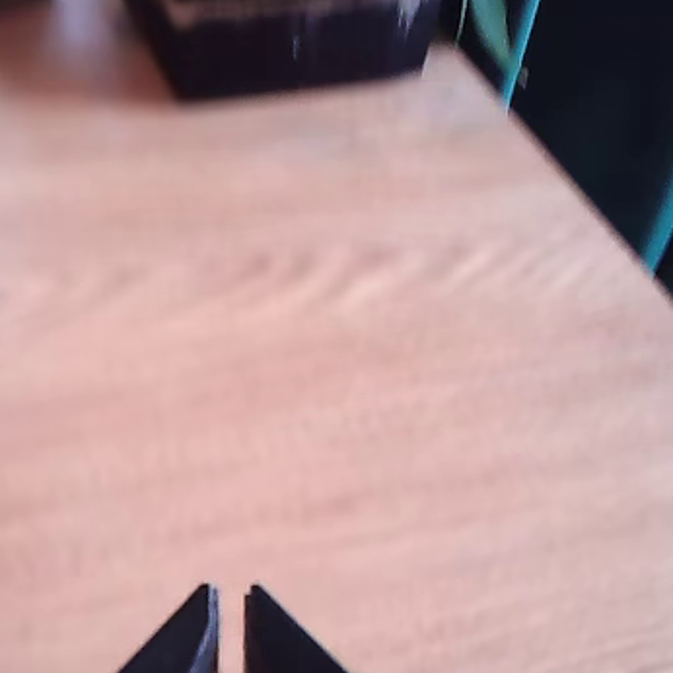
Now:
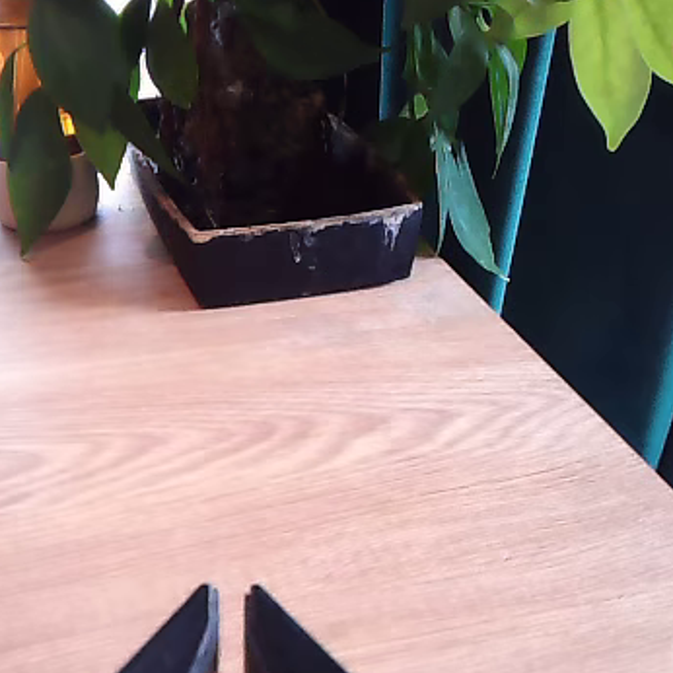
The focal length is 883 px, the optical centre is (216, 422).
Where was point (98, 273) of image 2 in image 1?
[57, 54]
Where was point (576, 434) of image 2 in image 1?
[605, 273]
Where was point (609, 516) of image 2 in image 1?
[639, 371]
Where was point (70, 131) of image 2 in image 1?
out of view
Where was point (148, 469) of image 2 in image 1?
[129, 310]
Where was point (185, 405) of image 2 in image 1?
[168, 231]
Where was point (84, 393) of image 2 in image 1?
[50, 214]
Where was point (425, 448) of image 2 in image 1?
[439, 288]
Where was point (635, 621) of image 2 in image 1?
[663, 493]
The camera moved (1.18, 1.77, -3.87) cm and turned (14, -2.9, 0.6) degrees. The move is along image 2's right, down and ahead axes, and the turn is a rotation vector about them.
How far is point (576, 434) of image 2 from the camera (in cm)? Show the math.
Match in image 1: (605, 273)
Lens distortion: small
Corrected for the turn = (605, 273) rotated by (-14, 2.9, -0.6) degrees = (654, 485)
Shift in x = 654 - 576 = 78 px
Pixels from centre = 654 - 216 = 438 px
Depth = (focal length × move right - pixels from centre × move ahead) / shift = (883 × 1.18 - 438 × (-3.87)) / 78 = (1041.94 - (-1695.06)) / 78 = 2737 / 78 = 35.1 cm
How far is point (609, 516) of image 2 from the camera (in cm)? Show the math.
Match in image 1: (639, 371)
Lens distortion: small
Corrected for the turn = (639, 371) rotated by (-14, 2.9, -0.6) degrees = (703, 585)
Shift in x = 703 - 609 = 94 px
Pixels from centre = 703 - 216 = 487 px
Depth = (focal length × move right - pixels from centre × move ahead) / shift = (883 × 1.18 - 487 × (-3.87)) / 94 = (1041.94 - (-1884.69)) / 94 = 2926.63 / 94 = 31.1 cm
